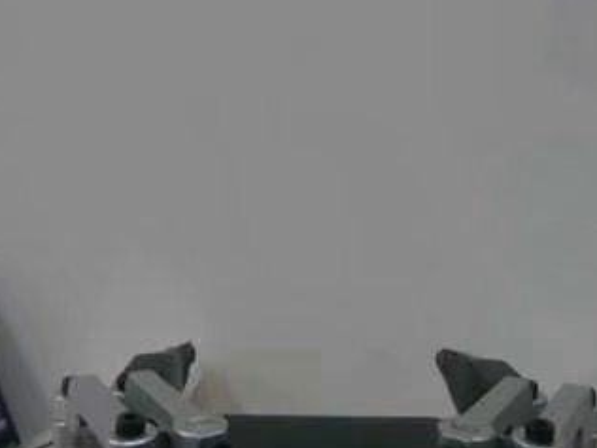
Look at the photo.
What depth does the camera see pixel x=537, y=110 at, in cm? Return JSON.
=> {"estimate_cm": 64.6}
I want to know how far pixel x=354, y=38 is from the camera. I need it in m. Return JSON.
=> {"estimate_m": 0.663}
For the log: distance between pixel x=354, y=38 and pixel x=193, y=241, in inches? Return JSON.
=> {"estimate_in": 11.7}
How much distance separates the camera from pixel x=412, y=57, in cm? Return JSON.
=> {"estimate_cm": 65.6}
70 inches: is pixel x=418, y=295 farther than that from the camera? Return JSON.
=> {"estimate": false}
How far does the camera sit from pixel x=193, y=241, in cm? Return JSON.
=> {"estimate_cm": 74.3}
